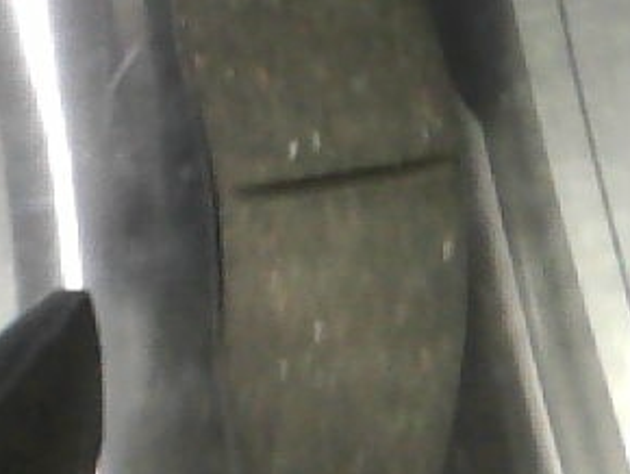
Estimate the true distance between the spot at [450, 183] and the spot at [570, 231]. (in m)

0.026m.

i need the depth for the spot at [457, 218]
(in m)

0.151m.

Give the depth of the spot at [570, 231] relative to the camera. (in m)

0.165m.

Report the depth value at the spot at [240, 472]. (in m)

0.168m.

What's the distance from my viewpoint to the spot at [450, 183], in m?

0.150m.

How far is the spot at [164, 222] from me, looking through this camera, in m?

0.163m.

